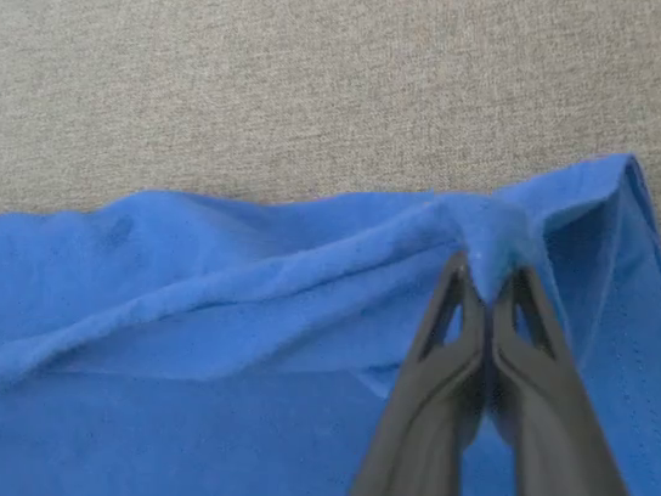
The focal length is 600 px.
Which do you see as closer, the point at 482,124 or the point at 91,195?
the point at 482,124

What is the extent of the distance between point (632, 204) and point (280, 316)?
0.101m

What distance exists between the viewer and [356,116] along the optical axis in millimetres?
212

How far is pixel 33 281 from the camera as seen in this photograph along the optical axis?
24.4cm

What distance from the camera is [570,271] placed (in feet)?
0.476

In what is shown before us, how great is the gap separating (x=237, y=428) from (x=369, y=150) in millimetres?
97

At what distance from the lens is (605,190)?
0.466ft

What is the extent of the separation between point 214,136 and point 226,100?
15 millimetres

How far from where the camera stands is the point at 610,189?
14.2 cm

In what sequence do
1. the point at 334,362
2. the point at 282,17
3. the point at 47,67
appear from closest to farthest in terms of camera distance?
the point at 334,362, the point at 282,17, the point at 47,67

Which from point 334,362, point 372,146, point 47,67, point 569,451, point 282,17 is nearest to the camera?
point 569,451

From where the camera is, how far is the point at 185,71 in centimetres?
25.9

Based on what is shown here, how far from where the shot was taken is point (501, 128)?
0.185 meters

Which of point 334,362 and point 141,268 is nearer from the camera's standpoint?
point 334,362

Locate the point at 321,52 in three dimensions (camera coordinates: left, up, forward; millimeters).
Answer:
(4, 74, 228)

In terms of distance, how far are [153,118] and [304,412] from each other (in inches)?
5.30

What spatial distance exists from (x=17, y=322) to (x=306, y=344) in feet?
0.407

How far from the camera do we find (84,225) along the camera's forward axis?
238mm

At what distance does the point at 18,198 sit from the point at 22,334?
6.6cm

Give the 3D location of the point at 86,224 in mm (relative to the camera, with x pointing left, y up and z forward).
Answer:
(83, 9, 238)

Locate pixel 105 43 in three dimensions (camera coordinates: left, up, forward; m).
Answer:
(0.097, 0.091, 0.288)

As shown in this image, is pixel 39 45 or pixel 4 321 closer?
pixel 4 321

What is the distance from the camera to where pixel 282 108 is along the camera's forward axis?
229mm
